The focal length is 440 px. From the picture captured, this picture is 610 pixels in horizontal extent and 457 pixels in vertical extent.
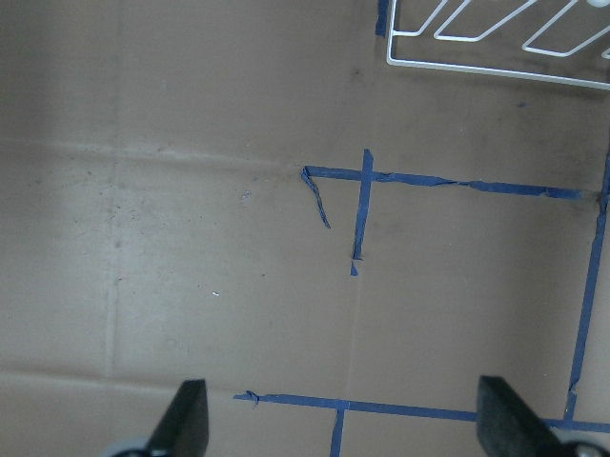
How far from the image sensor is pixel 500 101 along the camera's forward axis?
0.432 meters

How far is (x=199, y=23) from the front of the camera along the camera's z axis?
429mm

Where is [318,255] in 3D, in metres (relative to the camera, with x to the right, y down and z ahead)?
(0.012, 0.028, 0.451)

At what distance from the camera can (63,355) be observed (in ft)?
1.532

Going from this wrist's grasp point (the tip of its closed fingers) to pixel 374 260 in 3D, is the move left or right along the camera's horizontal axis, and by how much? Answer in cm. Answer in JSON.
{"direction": "right", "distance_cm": 5.6}

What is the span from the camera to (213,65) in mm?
433

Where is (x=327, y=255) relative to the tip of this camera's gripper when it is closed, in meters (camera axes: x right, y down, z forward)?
(0.009, -0.030, 0.291)

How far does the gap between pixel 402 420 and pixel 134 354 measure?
0.290 m

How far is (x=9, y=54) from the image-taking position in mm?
434

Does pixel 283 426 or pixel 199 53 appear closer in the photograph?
pixel 199 53

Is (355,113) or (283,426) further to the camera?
(283,426)

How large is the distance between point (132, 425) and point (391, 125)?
16.35 inches

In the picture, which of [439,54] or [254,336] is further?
[254,336]

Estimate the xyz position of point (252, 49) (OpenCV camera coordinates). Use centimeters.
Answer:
(-5.3, -17.4, 43.1)

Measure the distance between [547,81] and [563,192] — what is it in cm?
11.0

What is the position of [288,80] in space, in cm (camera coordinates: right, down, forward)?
(-1.8, -14.5, 43.3)

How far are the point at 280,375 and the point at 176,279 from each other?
14.8cm

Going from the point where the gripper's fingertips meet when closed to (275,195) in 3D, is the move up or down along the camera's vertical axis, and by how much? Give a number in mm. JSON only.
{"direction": "up", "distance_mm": 91}

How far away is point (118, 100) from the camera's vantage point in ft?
1.434

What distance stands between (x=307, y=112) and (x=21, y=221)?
31.2 centimetres

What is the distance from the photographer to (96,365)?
46.7cm

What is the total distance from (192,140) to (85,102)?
11.2 cm

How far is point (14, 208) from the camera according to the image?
45.0 cm

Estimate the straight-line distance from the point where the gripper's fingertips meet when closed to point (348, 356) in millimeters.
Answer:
312

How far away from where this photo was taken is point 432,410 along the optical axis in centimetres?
46.6
